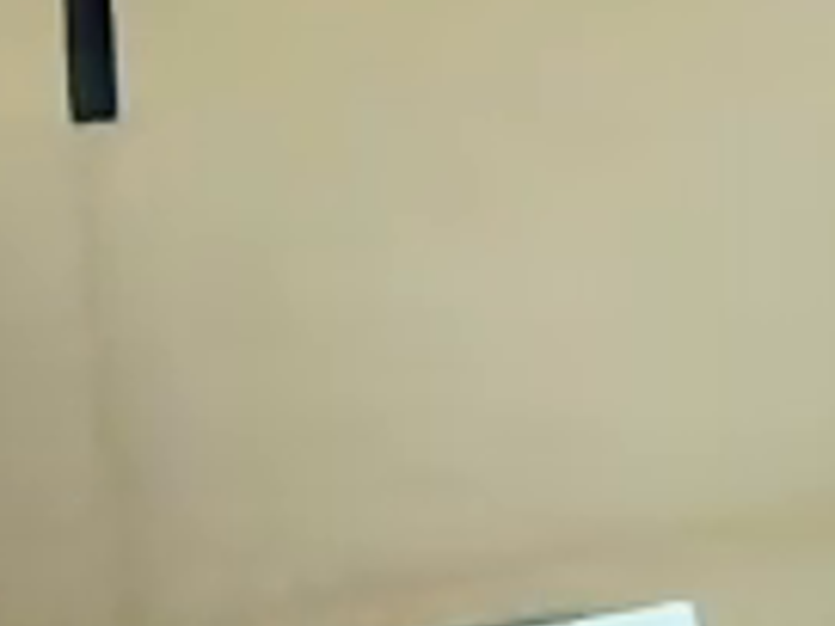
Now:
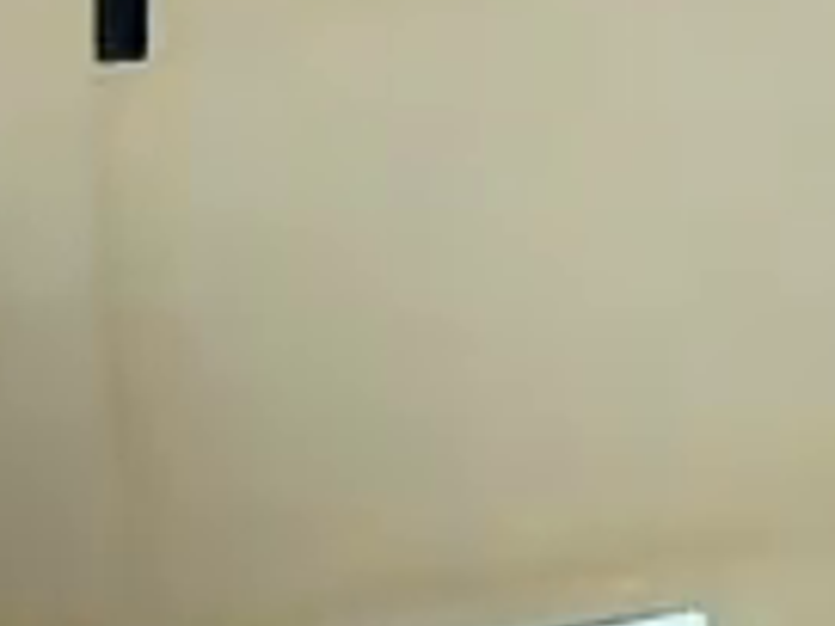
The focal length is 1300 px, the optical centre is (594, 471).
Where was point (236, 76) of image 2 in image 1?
[206, 128]
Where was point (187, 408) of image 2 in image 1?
[168, 429]
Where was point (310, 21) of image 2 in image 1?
[264, 75]
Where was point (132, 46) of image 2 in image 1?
[104, 108]
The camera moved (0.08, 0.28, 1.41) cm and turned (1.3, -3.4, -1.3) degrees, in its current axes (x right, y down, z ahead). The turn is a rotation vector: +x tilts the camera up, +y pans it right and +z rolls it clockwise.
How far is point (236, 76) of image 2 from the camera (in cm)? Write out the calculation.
Same point in image 1: (206, 128)
Lens distortion: too large to triangulate
Depth by eye ≈ 9.9 cm
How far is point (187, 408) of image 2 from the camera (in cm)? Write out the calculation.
Same point in image 1: (168, 429)
Lens distortion: too large to triangulate
Depth by eye ≈ 9.4 cm
